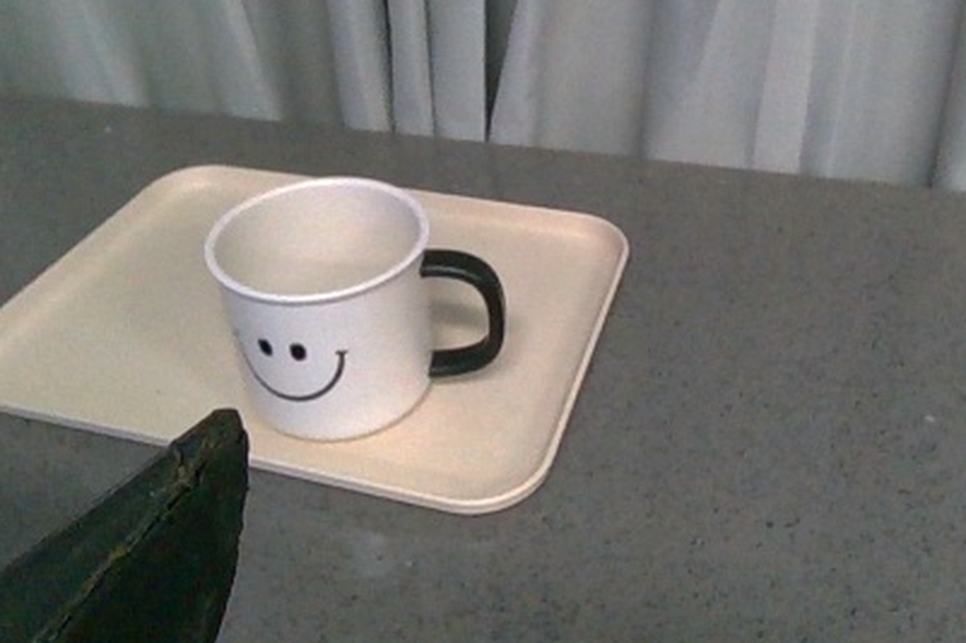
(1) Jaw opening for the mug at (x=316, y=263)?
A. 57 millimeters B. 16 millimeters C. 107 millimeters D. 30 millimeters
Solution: C
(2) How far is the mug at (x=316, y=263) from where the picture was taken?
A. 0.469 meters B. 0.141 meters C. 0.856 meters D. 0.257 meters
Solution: A
